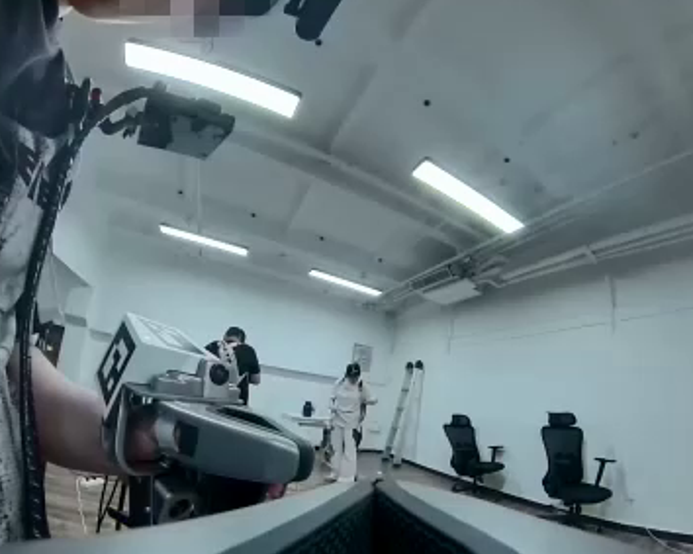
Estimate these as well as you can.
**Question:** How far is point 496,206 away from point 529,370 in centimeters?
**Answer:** 228cm

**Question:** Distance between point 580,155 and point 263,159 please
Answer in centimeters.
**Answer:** 352cm

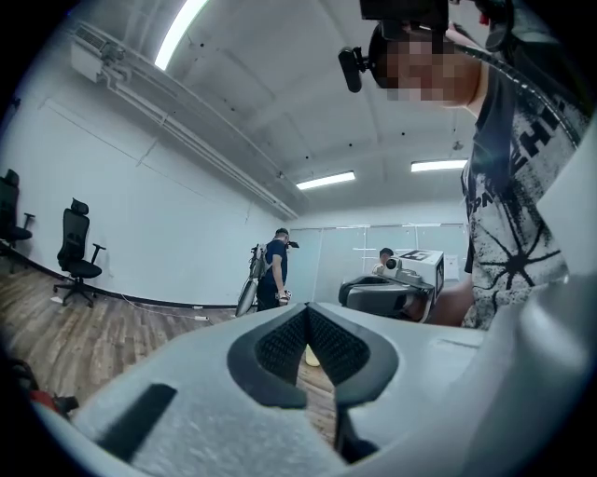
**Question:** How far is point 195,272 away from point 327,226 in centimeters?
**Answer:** 330cm

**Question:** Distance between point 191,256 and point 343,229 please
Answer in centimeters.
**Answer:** 348cm

